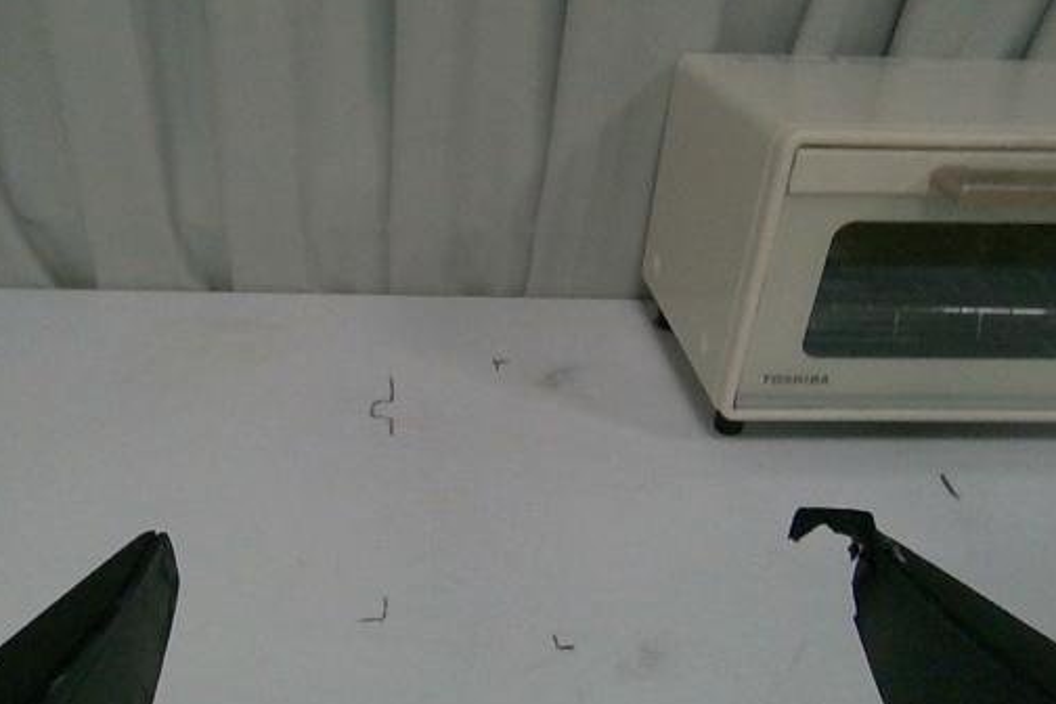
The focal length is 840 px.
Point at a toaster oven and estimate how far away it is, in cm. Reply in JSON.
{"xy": [872, 225], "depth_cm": 47.1}
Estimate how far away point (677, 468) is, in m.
0.527
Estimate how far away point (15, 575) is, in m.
0.442
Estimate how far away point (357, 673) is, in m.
0.392
